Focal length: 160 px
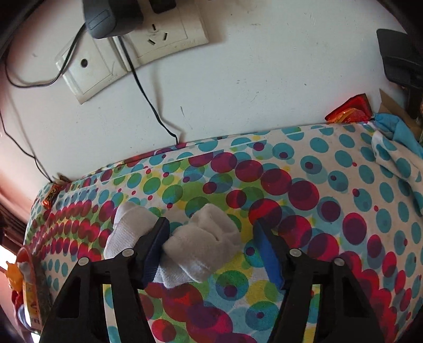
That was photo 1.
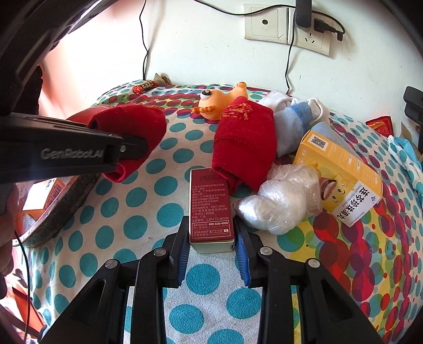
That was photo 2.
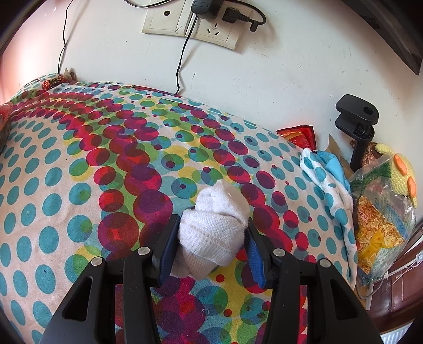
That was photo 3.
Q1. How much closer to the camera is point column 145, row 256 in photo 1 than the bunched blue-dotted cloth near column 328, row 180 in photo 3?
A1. 11.8 cm

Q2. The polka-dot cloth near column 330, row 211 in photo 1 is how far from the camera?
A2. about 10.8 cm

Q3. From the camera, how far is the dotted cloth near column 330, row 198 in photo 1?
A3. about 11.4 cm

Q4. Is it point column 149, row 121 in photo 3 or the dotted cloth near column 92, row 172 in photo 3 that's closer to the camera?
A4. the dotted cloth near column 92, row 172 in photo 3

